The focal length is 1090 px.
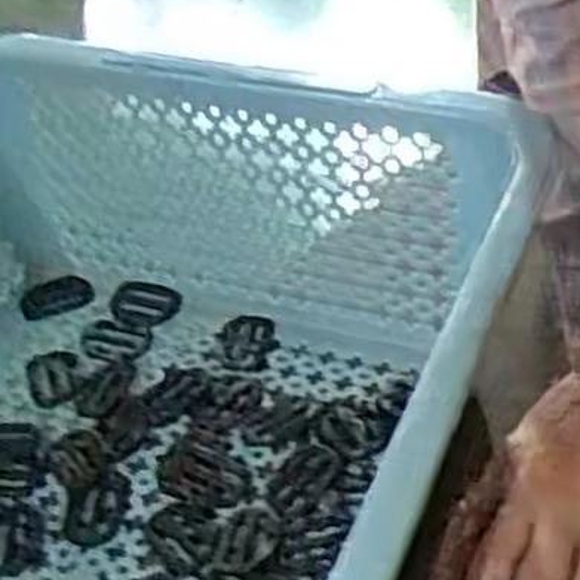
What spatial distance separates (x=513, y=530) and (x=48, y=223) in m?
0.278

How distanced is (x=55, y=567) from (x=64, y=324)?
14.2 centimetres

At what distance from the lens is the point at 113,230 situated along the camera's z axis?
1.761 feet

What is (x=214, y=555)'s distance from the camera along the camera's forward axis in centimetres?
42.7

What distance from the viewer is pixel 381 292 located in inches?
19.23

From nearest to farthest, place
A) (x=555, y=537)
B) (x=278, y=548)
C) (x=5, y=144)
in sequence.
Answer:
(x=555, y=537) < (x=278, y=548) < (x=5, y=144)

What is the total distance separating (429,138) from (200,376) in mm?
150

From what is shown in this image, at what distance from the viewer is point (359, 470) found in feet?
1.456

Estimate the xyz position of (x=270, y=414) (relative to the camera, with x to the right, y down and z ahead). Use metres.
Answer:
(-0.008, 0.054, 0.475)

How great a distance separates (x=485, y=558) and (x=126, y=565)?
14.1 cm

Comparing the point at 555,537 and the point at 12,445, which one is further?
the point at 12,445

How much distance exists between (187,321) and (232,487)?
10.1 cm

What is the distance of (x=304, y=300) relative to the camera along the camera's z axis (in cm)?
50.6

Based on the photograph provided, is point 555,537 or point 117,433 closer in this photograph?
point 555,537

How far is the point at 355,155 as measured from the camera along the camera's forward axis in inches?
18.12

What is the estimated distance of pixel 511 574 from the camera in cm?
37.9

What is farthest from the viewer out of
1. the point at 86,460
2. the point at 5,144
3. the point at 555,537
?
the point at 5,144

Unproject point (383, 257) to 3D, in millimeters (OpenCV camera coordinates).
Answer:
(41, -14, 480)

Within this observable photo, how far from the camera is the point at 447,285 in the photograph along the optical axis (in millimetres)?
470

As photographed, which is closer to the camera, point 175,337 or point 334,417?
point 334,417

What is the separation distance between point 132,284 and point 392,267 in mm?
137

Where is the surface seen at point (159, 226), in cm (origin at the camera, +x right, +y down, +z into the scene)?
(-6.1, -3.0, 52.2)

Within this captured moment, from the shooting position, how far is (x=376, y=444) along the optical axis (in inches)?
17.77
